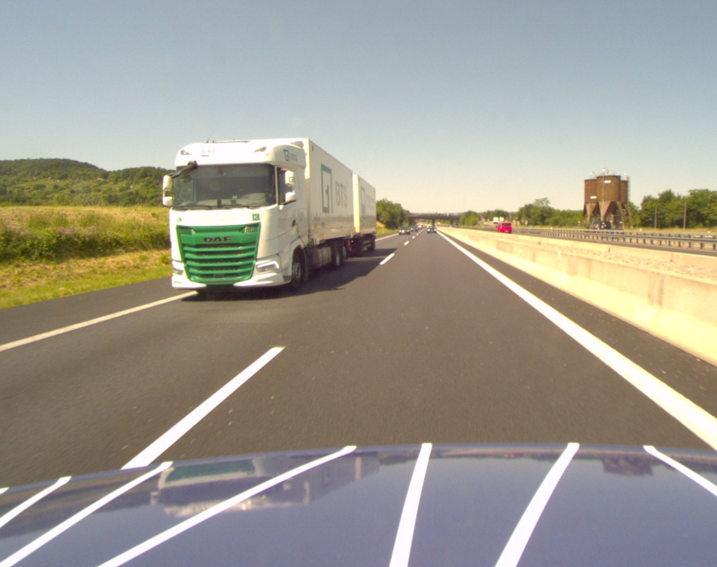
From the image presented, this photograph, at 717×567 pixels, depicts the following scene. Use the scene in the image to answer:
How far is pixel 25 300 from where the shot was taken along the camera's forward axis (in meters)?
13.3

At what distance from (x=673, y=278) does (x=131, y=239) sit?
22152 millimetres

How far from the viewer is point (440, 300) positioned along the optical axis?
9.46m

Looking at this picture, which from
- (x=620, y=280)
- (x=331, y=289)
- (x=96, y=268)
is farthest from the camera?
(x=96, y=268)

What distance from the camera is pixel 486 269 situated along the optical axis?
48.4 feet

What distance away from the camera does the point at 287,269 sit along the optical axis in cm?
1032

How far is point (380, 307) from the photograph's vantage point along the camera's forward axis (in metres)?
8.97

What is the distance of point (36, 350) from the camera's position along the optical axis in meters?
7.35

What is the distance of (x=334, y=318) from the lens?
8.30 m

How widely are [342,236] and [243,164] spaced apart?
7134 mm

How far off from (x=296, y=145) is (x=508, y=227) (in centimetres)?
5715

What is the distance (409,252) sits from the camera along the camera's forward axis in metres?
25.1

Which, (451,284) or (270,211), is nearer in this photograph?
(270,211)

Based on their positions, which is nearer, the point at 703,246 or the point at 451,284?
the point at 451,284

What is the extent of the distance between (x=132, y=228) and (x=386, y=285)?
16.4 m

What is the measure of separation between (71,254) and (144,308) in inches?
411

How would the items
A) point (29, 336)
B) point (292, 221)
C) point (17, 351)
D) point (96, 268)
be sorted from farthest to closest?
point (96, 268)
point (292, 221)
point (29, 336)
point (17, 351)

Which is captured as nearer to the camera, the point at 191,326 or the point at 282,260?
the point at 191,326

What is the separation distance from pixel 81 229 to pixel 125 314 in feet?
42.3

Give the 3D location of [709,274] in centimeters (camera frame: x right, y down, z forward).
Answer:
(691, -13, 757)

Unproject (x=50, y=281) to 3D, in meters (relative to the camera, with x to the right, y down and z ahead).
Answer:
(-9.94, -0.19, 16.33)

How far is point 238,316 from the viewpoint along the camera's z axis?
901 centimetres

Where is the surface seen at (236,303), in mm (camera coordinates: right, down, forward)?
(-2633, 390, 10530)
